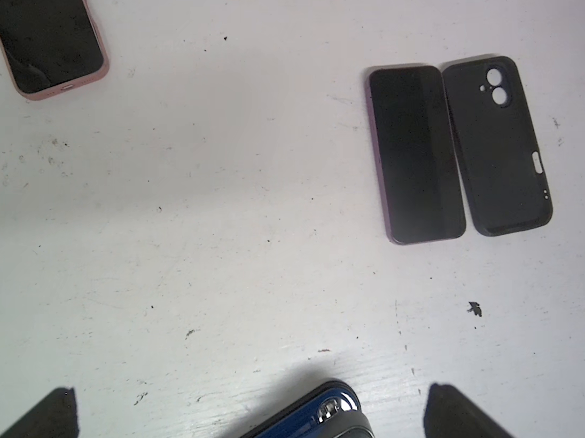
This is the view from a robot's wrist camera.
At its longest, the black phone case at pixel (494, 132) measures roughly 15 cm.
